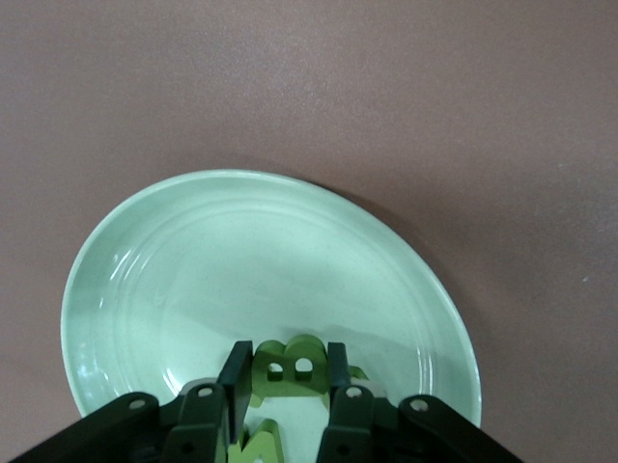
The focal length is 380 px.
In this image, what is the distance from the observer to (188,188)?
157 mm

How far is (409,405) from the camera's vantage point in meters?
0.109

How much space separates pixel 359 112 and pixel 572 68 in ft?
0.256

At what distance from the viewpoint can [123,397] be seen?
0.111m

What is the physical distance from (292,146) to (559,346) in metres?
0.145

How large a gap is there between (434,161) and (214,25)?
11.0cm

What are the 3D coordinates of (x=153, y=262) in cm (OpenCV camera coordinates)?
(-8.0, 1.4, 18.9)

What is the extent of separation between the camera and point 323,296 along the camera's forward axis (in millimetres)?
175

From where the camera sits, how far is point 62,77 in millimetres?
182

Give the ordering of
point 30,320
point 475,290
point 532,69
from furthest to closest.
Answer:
point 30,320 > point 475,290 > point 532,69

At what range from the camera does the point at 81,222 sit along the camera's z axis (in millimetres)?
200

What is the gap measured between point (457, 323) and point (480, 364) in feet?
0.156

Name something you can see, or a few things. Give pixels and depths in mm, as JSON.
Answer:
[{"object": "green plate", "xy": [193, 280], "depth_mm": 189}]

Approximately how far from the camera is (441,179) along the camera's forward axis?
154 millimetres

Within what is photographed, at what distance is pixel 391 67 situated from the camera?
14.8 centimetres

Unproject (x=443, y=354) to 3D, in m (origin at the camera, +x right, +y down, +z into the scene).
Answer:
(0.055, 0.050, 0.156)

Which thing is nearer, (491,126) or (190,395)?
(190,395)
